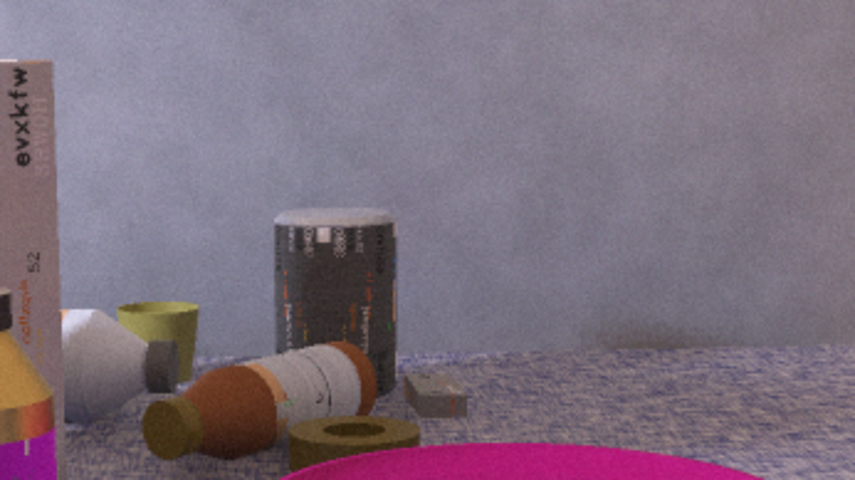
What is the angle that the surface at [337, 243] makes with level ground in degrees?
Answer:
90
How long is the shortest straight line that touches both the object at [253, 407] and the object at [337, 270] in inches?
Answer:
1.8
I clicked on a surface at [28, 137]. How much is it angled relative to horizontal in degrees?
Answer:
90
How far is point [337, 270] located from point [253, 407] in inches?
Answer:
6.6
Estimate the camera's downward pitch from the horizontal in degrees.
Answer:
7
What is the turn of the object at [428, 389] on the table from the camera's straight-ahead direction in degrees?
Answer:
9
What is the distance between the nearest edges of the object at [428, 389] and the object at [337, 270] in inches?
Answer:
0.3
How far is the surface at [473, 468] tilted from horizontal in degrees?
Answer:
26
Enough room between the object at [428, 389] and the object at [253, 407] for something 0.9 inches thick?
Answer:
yes
